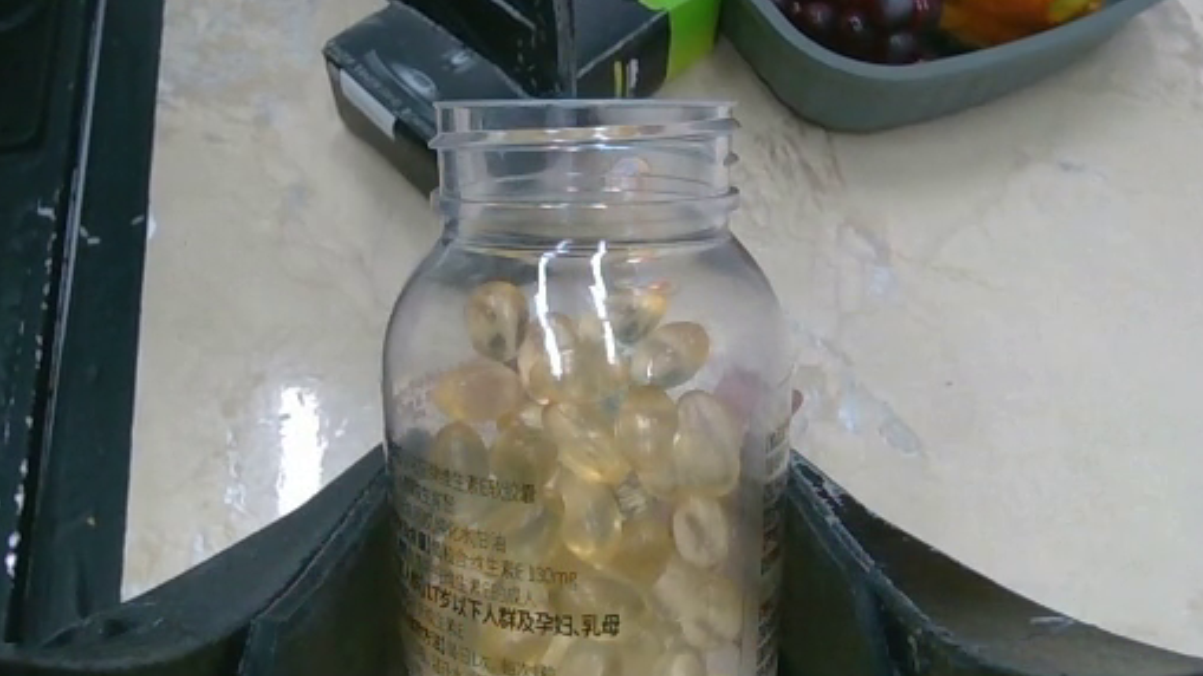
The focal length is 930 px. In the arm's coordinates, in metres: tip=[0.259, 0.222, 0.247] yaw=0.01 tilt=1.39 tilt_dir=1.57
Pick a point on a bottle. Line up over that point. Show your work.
Bottle: at (589, 369)
Spot straight below the gripper: (591, 459)
Gap right in the picture ≈ -0.002 m
Gap up in the picture ≈ -0.012 m, ignoring height (the point only appears above the landing spot because of the viewpoint)
Picture right, in the arm's axes = (cos(yaw), sin(yaw)) = (cos(0.01), sin(0.01)) = (1.000, 0.010)
Picture up, in the arm's axes = (-sin(yaw), cos(yaw)) = (-0.010, 1.000)
Move = gap right × picture right + gap up × picture up = -0.002 × (1.000, 0.010) + (-0.012) × (-0.010, 1.000) = (-0.002, -0.012) m
Target = tip + move = (0.259, 0.222) + (-0.002, -0.012) = (0.257, 0.210) m
Length of the move = √((-0.002)² + (-0.012)²) = 0.012 m
Already lined up (within 0.02 m)? 0.012 < 0.02, so yes
